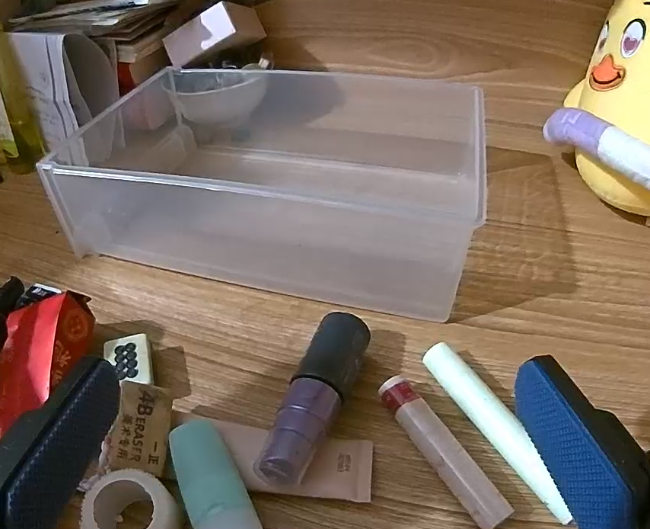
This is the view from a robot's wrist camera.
Measure point (12, 383) to point (517, 428), straight line. Answer in cm. Digits only.

23.8

Measure point (104, 149) to point (596, 445), straight line. Answer in cm. Digits only.

32.7

Measure point (616, 182) to point (563, 267), straight line. Answer in cm. Digits only.

7.1

